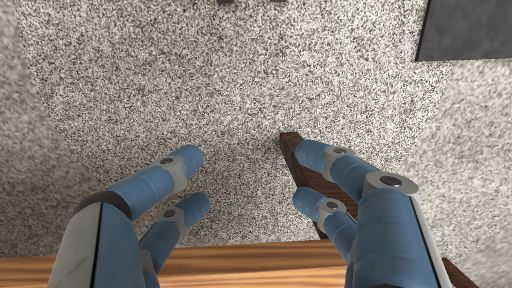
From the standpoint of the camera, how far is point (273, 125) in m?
0.966

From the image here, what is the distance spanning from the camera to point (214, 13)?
0.798 m

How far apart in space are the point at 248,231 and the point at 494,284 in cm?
195.3

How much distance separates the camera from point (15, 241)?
3.743ft

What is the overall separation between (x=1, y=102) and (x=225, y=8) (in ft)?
3.689

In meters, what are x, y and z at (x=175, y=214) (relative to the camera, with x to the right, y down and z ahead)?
(-0.049, 0.043, 0.116)

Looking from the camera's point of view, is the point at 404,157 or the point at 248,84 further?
the point at 404,157

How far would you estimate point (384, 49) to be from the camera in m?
0.869

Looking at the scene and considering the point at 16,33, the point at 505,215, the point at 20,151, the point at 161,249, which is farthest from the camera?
the point at 505,215

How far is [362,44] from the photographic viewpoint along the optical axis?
0.859 metres

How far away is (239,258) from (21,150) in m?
1.352

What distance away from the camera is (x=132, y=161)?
1001mm

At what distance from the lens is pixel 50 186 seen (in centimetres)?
103.1

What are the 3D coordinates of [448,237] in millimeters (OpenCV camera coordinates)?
(1287, 625, 1265)

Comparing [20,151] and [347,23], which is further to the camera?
[20,151]

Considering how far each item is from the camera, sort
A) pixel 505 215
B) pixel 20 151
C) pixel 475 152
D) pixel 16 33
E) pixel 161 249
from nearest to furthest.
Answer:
pixel 161 249 → pixel 16 33 → pixel 20 151 → pixel 475 152 → pixel 505 215

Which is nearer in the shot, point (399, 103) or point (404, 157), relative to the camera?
point (399, 103)

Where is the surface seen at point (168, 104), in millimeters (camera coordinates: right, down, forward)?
(-422, -190, 912)

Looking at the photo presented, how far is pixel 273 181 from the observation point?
3.522 feet

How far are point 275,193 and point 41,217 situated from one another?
53.50 inches

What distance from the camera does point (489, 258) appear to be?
4.417ft

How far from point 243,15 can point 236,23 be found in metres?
0.043

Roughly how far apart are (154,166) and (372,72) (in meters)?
1.067
